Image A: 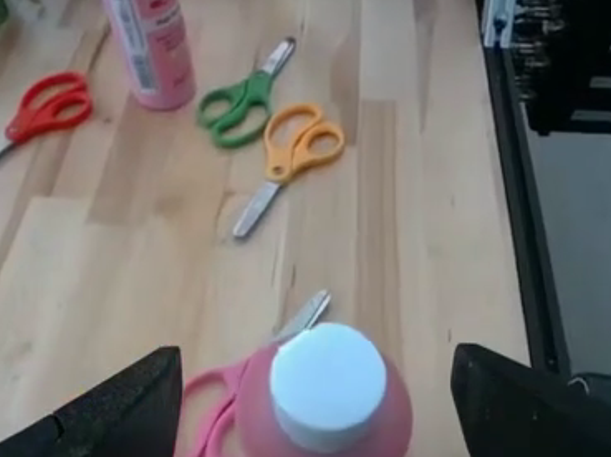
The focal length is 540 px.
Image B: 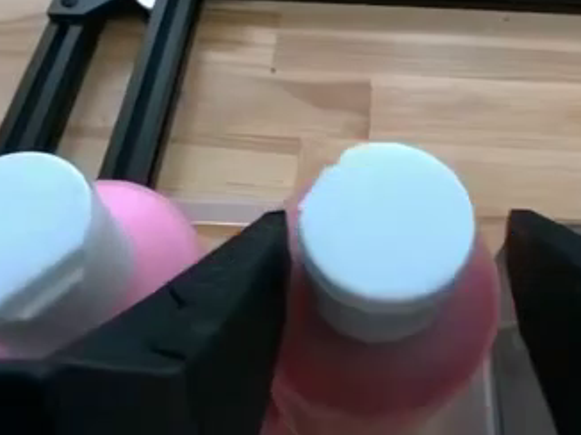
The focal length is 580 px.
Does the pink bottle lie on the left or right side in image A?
left
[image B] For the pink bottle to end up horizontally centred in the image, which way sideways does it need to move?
left
